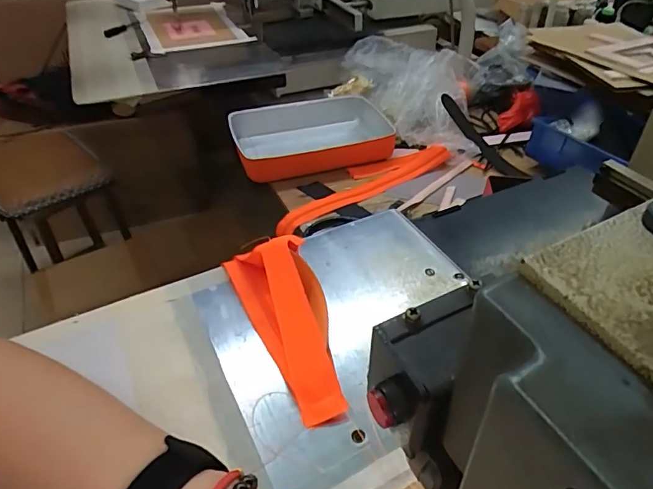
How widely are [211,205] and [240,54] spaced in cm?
70.0

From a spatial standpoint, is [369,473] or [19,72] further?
[19,72]

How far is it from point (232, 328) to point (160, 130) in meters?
1.235

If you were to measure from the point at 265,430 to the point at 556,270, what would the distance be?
27.6 cm

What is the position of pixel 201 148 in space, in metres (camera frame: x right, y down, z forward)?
(-0.399, -0.313, 1.536)

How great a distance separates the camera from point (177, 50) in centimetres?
100.3

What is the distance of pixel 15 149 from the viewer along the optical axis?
131.3 cm

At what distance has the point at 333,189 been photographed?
2.382 ft

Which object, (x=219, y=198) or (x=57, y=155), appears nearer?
(x=57, y=155)

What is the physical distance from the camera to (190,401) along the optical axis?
14.49 inches

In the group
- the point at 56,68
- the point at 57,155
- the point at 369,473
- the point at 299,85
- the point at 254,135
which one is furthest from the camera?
the point at 56,68

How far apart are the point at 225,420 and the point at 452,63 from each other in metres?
0.745

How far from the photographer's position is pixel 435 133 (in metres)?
0.789

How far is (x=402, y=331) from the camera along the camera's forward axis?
0.608 feet

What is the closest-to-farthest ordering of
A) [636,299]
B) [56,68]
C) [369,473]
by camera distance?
[636,299] → [369,473] → [56,68]

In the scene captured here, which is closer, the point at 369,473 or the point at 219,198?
the point at 369,473

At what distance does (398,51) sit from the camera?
39.07 inches

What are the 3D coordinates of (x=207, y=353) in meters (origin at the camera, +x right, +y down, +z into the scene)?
(-0.096, 0.089, 0.391)

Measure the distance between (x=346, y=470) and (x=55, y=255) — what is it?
3.684ft

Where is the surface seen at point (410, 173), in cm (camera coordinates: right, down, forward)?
(14.1, -11.9, 75.4)

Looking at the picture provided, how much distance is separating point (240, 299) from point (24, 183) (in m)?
1.048

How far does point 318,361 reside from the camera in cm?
36.5

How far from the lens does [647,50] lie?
73.6cm
